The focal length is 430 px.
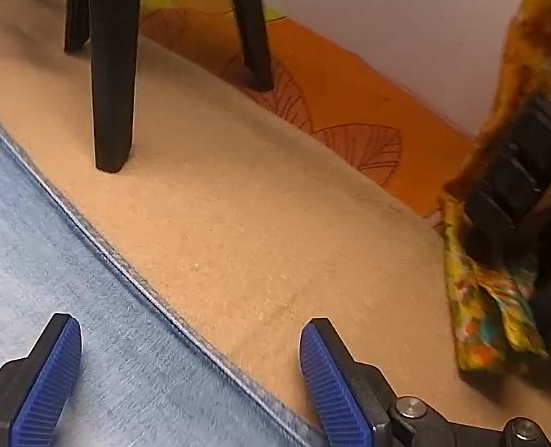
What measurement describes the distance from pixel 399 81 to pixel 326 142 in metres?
0.070

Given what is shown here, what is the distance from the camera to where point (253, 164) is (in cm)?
18.2

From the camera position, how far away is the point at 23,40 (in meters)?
0.198

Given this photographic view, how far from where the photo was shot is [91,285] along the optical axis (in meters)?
0.140

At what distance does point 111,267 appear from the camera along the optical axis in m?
0.145

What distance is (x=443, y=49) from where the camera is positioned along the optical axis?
19.4 cm

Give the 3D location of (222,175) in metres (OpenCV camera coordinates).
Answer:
(-0.022, -0.020, 0.175)

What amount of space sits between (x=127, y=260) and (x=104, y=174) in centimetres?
4.2

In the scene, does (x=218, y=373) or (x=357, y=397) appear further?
(x=218, y=373)

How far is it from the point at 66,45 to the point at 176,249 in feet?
0.441

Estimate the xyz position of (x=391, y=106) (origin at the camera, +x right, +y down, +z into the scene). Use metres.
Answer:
(0.064, -0.061, 0.216)

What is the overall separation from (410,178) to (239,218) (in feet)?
0.281

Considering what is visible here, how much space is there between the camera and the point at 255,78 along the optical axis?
0.650 ft

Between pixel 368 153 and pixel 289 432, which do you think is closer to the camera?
pixel 289 432

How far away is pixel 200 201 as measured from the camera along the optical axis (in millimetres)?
167

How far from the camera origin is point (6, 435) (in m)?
0.057
